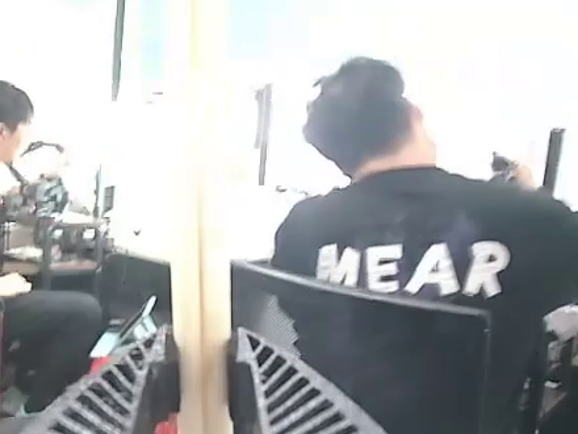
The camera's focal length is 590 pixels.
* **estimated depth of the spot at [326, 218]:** 87.7 cm.
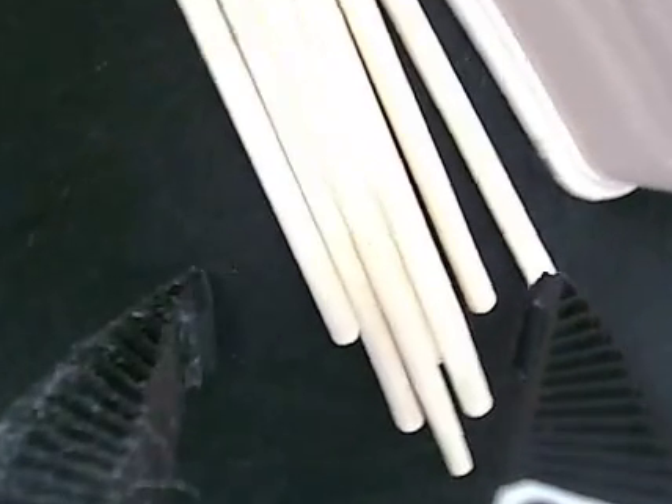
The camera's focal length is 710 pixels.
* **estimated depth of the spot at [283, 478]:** 14.1 cm.
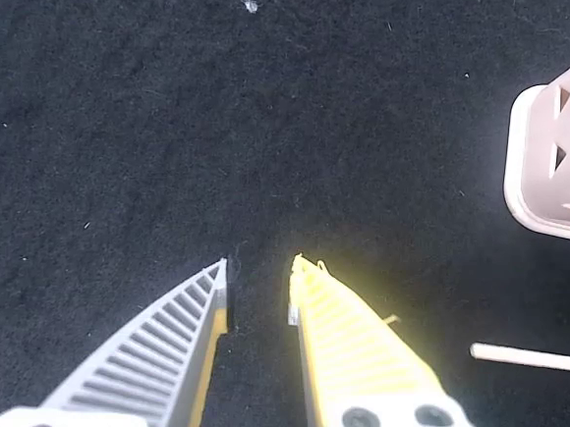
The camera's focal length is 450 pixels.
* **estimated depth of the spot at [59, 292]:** 17.9 cm.
